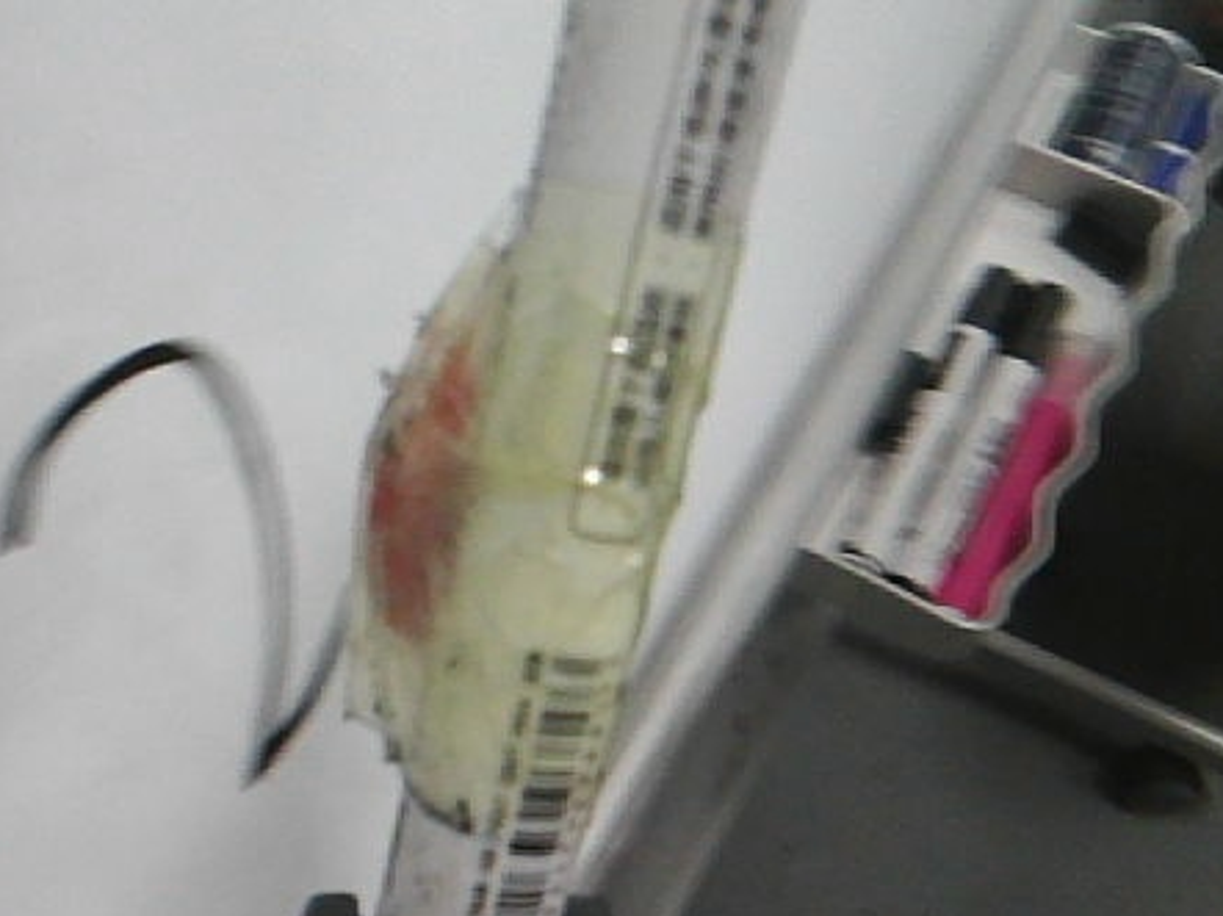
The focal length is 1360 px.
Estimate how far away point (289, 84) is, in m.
0.201
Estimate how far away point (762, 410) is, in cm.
28.6
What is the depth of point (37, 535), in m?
0.184
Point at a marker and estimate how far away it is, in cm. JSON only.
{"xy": [540, 416], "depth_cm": 8.3}
